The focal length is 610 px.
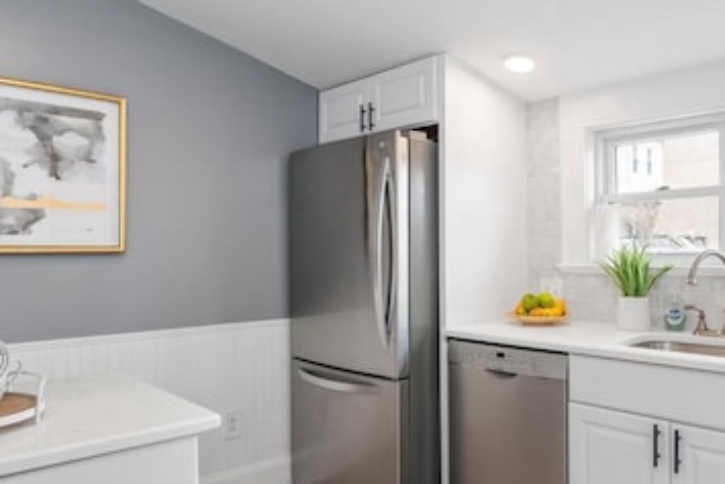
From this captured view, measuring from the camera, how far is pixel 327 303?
2.95m

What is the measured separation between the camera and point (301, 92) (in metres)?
3.34

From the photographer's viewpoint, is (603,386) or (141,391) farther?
(603,386)

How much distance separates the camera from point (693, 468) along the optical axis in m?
1.85

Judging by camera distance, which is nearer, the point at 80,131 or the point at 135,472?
the point at 135,472

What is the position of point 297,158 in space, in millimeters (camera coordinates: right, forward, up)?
(-320, 3152, 423)

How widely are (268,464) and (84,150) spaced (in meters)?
1.76

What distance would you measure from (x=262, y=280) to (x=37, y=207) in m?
1.06

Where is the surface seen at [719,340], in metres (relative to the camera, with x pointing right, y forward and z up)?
(1.42, 2.28, -0.39)

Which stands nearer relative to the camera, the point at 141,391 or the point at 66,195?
the point at 141,391

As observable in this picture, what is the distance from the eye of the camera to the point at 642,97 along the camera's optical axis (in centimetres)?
263

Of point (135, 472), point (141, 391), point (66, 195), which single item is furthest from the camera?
point (66, 195)

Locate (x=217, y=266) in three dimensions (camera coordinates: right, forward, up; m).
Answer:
(-0.70, 3.04, -0.12)

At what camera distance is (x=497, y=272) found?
115 inches

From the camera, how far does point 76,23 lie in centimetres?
269

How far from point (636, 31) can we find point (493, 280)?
4.09 ft

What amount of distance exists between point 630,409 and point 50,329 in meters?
2.28

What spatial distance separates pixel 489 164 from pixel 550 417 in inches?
48.2

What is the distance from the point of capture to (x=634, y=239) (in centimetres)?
280

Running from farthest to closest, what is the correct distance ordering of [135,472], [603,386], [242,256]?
[242,256], [603,386], [135,472]

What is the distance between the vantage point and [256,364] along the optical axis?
3.15m

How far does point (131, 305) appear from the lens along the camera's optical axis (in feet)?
9.17

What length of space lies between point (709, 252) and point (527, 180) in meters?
1.00
